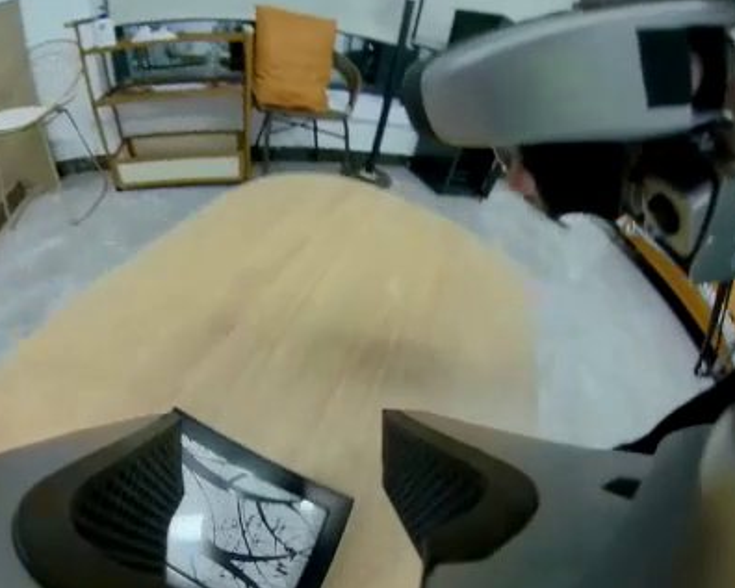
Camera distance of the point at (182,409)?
~19.1 cm

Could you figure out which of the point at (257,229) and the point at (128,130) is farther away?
the point at (128,130)

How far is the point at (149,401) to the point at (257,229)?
~26.4 cm

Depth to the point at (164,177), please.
~103.5 cm

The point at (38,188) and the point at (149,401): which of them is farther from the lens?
the point at (38,188)

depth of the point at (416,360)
~30.5 cm

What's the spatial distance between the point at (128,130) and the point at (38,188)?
~64.6 cm

